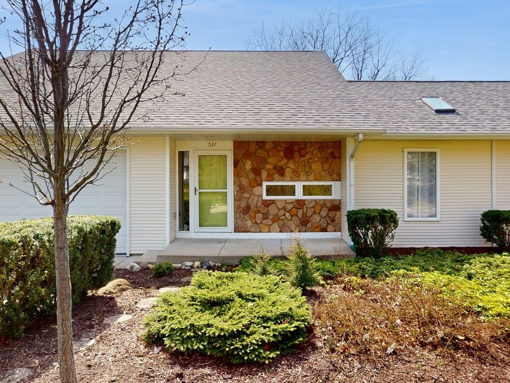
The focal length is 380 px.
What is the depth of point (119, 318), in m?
4.08
